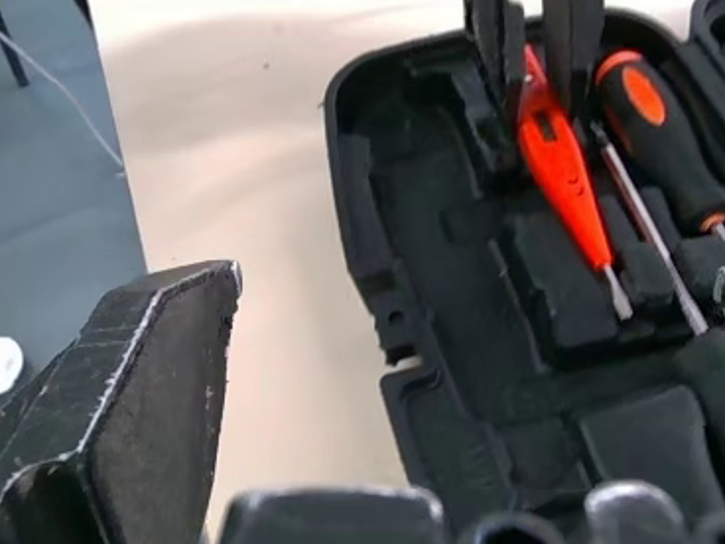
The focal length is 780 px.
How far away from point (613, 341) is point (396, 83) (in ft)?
0.44

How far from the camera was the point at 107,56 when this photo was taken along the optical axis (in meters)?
0.36

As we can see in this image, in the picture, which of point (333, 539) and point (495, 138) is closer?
point (333, 539)

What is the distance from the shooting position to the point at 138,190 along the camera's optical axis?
31.1cm

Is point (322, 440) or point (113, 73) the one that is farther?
point (113, 73)

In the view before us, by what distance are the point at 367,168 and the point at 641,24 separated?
0.13m

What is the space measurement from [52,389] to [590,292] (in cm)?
19.5

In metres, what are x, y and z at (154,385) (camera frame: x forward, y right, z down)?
(0.072, -0.019, 0.010)

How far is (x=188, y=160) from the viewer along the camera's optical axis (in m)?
0.32

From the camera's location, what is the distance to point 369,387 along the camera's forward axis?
250mm

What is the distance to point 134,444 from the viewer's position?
67mm

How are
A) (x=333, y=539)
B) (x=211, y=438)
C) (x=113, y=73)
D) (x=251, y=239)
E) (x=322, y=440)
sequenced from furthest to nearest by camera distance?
(x=113, y=73)
(x=251, y=239)
(x=322, y=440)
(x=211, y=438)
(x=333, y=539)

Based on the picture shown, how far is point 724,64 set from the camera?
28.0cm

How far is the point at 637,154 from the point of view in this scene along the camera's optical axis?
270 millimetres

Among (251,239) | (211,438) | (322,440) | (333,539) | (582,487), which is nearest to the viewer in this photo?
(333,539)

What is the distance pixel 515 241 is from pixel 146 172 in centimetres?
15.2

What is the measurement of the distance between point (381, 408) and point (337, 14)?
0.20m

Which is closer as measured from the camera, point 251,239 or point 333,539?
point 333,539

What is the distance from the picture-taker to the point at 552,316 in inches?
9.23

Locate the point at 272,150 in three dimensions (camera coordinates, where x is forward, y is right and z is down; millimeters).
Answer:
(316, -35, -49)

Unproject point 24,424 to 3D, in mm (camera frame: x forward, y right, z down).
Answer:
(63, -26, 12)

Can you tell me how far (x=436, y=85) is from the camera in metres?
0.30

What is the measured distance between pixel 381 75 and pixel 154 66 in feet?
0.38
